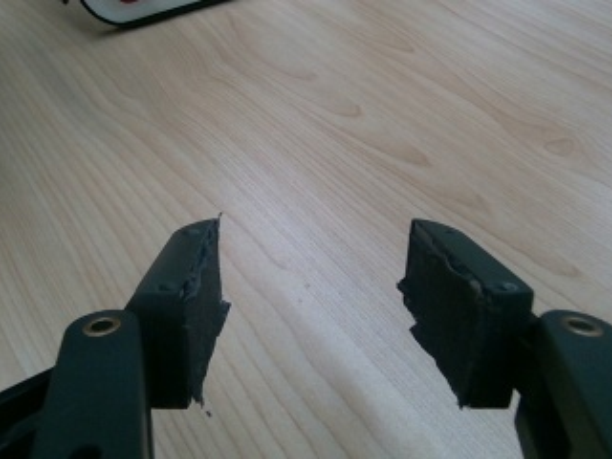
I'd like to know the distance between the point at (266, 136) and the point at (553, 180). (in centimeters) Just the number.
14.9

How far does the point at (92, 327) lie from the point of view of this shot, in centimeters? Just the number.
6.5

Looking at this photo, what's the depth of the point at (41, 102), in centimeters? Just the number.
25.9

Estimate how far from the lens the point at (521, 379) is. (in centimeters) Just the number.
7.4

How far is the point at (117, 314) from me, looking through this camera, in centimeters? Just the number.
6.8

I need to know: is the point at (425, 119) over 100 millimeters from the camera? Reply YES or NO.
YES

